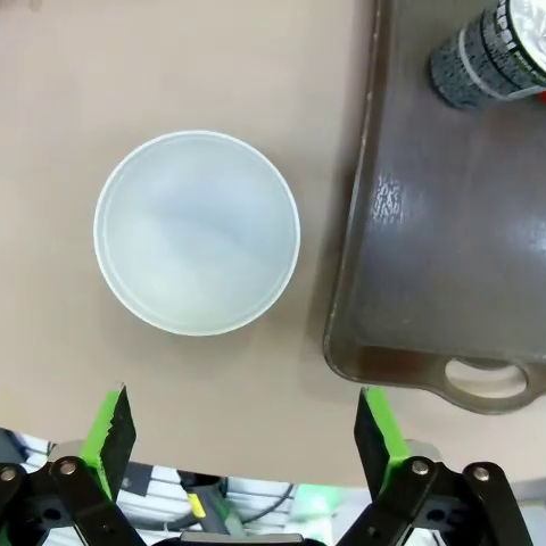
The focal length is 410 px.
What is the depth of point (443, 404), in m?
0.295
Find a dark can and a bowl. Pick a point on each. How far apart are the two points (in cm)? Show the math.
Dark can: at (512, 51), depth ≈ 13.4 cm
Bowl: at (197, 233), depth ≈ 26.3 cm
Difference across the image ≈ 16.5 cm
Depth difference = 26.3 - 13.4 = 12.9 cm
Distance = √(difference across the image² + depth difference²) = √(16.5² + 12.9²) = 20.9 cm
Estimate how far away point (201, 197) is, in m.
0.257
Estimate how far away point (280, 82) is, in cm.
23.8
